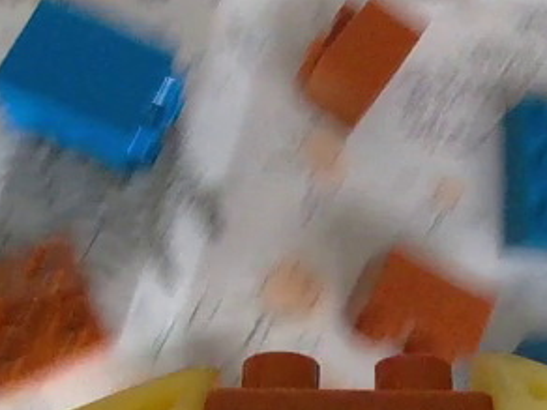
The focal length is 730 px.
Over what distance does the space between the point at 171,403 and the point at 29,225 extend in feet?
0.468

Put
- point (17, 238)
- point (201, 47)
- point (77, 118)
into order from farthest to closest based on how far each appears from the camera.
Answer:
point (201, 47), point (17, 238), point (77, 118)

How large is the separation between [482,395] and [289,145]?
15.6 centimetres

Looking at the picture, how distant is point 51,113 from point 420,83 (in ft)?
0.389

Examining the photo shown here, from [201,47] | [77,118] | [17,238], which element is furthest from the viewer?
[201,47]

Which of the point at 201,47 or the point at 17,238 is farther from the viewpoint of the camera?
the point at 201,47

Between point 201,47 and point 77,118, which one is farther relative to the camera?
point 201,47

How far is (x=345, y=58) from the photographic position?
8.06 inches

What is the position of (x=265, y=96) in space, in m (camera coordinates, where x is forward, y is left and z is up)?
(0.232, 0.002, 0.035)

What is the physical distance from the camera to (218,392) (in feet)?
0.270

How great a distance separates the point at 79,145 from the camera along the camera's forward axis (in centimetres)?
21.1

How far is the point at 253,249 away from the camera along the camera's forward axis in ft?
0.724

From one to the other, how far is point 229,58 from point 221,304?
0.254 ft

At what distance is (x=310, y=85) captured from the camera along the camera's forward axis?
0.707ft

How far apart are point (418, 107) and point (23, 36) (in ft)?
0.403

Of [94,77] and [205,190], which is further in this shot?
[205,190]

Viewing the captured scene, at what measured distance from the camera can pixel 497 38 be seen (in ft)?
0.815

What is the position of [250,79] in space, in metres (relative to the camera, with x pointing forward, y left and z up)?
(0.233, 0.007, 0.040)

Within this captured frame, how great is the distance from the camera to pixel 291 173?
0.228 m

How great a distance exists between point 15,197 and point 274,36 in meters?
0.093

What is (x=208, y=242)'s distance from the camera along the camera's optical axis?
21.9cm

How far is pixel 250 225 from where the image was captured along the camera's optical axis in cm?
22.2

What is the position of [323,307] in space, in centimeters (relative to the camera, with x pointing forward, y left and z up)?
(21.9, -1.5, -3.0)
